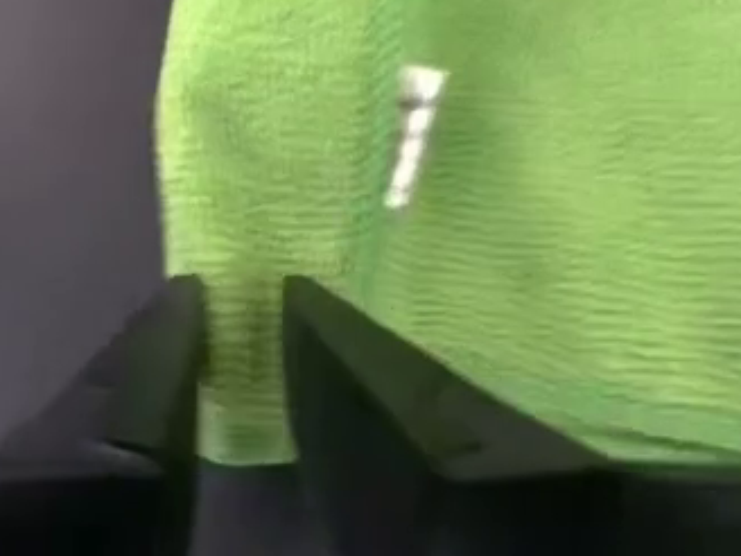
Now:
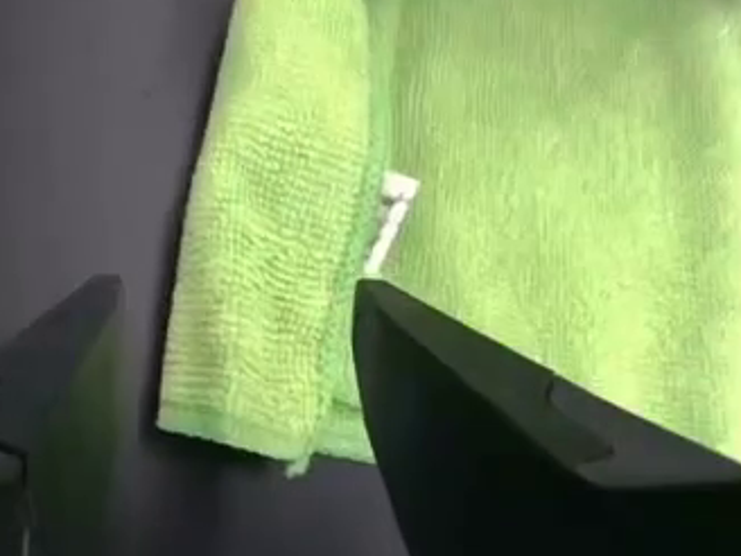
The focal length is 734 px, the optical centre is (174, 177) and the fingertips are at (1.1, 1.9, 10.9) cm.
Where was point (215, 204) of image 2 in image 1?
[179, 162]
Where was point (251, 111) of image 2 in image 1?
[211, 33]
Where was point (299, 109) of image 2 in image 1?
[272, 12]
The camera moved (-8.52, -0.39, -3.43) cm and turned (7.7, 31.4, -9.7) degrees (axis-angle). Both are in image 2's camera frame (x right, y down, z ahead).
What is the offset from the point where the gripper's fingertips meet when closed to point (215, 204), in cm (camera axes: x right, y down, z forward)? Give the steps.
Match in image 1: (179, 162)
Lens distortion: small
Corrected for the turn = (179, 162) rotated by (-7.7, -31.4, 9.7) degrees = (-274, 231)
Parallax in x = -274 - 215 = -489 px
Pixels from centre = -274 - 174 = -448 px
Depth = (focal length × move right - pixels from centre × move ahead) / parallax = (734 × (-8.52) - (-448) × (-3.43)) / (-489) = (-6253.68 - 1536.64) / (-489) = -7790.32 / (-489) = 15.9 cm
Right of the camera = (x - centre x) × depth / focal length = (215 - 174) × 15.9 / 734 = 0.9 cm
Down from the camera = (y - centre y) × depth / focal length = (204 - 177) × 15.9 / 734 = 0.6 cm
From the fingertips = (right, down, depth) - fingertips = (0.9, 0.6, 15.9) - (1.1, 1.9, 10.9) = (-0.2, -1.3, 5.0) cm
If I closed now, would that point be between the fingertips? no
